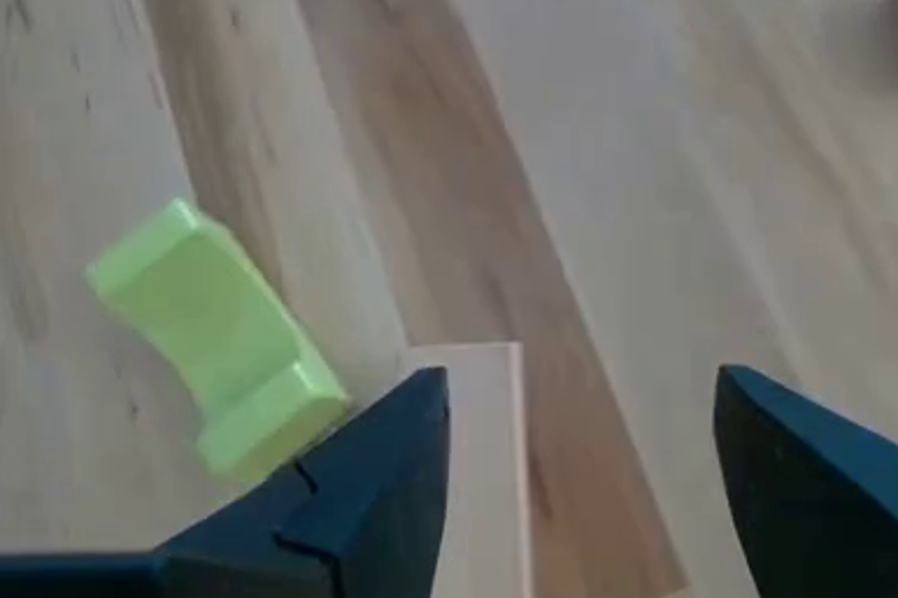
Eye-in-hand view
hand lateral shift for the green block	left by 0.092 m
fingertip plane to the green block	0.070 m
